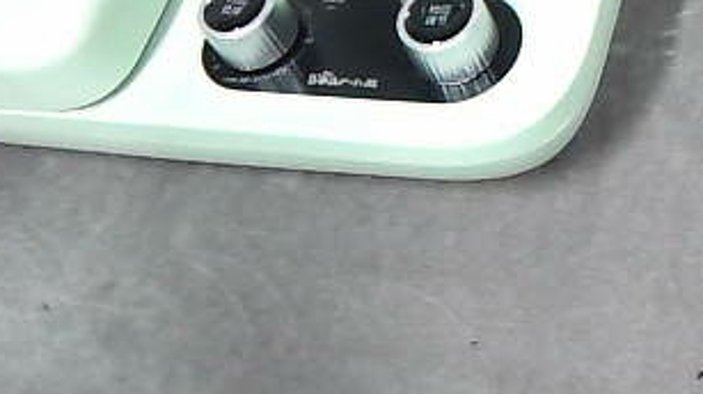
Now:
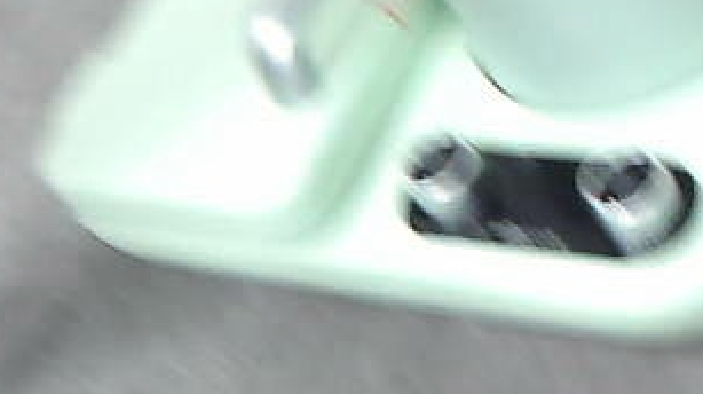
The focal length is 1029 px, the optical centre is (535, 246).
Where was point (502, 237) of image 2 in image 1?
[315, 83]
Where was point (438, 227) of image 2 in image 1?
[246, 78]
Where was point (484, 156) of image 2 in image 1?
[293, 1]
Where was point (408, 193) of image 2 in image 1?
[212, 44]
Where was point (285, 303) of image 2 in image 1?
[88, 170]
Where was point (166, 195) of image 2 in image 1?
out of view
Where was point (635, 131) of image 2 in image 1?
out of view
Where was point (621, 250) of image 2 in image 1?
[435, 83]
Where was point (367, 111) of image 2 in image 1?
out of view
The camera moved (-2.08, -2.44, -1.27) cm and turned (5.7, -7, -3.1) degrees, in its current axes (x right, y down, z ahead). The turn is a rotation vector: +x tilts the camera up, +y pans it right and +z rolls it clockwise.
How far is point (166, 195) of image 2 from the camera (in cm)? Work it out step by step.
Same point in image 1: out of view, so can't triangulate
Depth ≈ 46.1 cm
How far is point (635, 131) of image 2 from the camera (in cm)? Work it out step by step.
Same point in image 1: out of view, so can't triangulate
Depth ≈ 42.9 cm
